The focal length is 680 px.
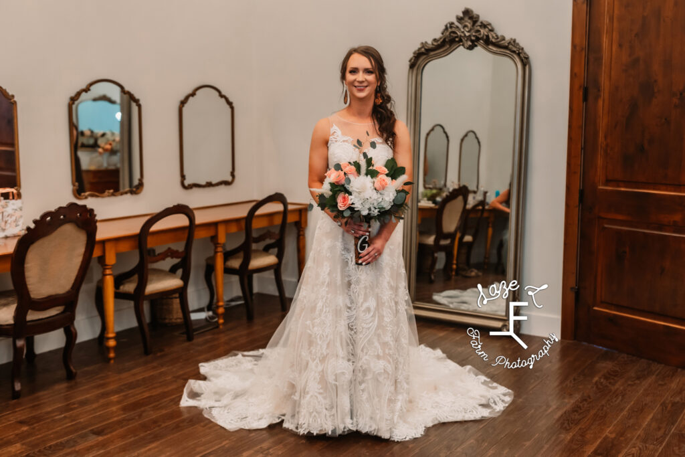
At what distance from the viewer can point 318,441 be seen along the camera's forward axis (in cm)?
333

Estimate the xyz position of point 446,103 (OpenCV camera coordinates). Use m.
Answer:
(0.81, -0.97, 5.24)

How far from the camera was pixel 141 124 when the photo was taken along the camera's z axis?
17.2 feet

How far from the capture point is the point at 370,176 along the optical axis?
3.23 meters

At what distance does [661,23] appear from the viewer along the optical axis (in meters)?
4.23

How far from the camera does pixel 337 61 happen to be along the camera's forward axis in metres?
5.90

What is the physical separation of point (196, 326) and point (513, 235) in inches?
100

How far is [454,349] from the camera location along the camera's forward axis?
473 centimetres

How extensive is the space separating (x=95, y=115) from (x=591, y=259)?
3692mm

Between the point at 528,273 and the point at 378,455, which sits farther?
the point at 528,273

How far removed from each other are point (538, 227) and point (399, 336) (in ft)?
6.56

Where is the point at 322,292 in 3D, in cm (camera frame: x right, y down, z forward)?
(-10, 32, 341)

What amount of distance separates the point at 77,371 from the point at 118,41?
2.42 m

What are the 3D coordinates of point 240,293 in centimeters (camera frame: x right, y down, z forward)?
(-95, 60, 630)

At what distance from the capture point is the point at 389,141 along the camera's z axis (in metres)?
3.46

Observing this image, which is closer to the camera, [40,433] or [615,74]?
[40,433]

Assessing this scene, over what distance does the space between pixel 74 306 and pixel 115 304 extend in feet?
3.42

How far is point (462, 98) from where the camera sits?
5156 millimetres

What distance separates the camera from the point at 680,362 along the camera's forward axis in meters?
4.34

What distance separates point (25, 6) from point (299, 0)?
2.41 m

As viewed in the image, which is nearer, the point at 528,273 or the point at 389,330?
the point at 389,330
